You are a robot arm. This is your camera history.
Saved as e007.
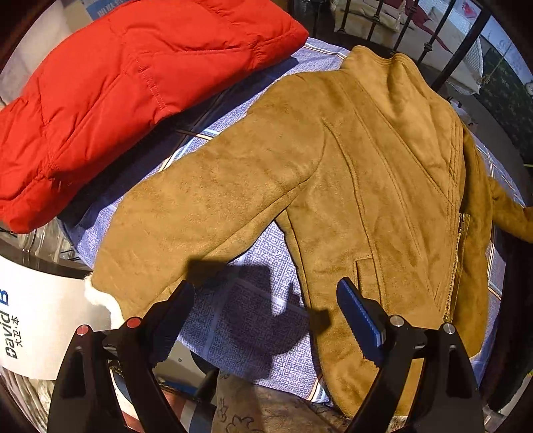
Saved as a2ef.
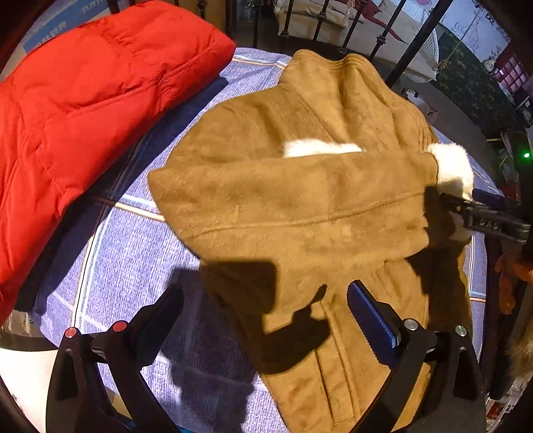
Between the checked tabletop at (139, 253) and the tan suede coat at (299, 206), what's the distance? 17.8 cm
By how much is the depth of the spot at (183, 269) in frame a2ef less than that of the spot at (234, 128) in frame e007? 4.0 cm
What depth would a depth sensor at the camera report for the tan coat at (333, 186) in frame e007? 22.0 cm
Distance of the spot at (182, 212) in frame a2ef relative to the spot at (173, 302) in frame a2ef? 8.4 cm
